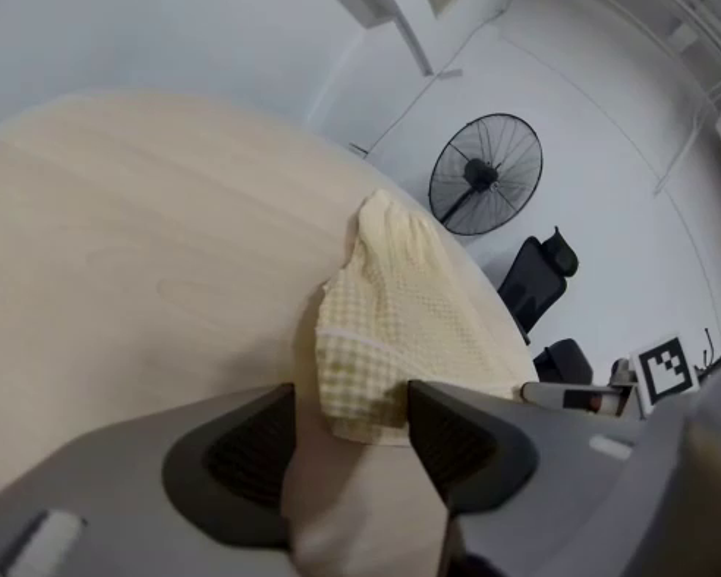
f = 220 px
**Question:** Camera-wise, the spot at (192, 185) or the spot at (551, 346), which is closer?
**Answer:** The spot at (192, 185).

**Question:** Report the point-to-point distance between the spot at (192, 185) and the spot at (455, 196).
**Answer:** 137.8 cm.

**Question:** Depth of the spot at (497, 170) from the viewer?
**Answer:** 105.8 cm.

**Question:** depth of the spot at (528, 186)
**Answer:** 110.5 cm.

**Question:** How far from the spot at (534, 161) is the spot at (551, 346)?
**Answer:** 110.7 cm.

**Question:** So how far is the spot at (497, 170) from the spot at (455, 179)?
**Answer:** 27.0 cm.

